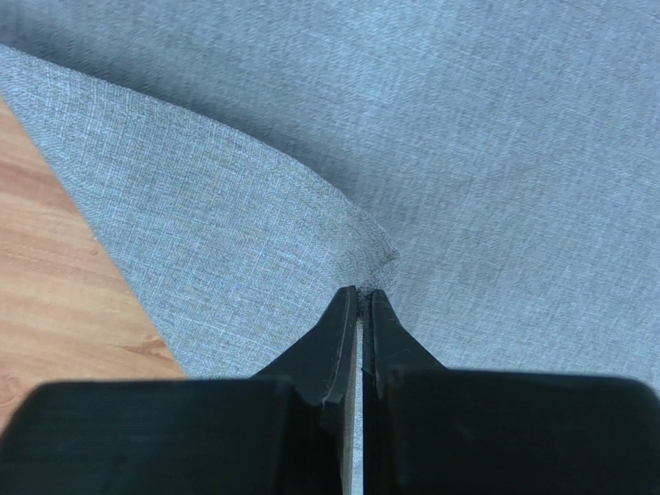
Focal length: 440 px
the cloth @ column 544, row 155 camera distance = 21.0 centimetres.
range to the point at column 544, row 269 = 22.9 centimetres.
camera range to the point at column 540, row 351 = 24.5 centimetres.
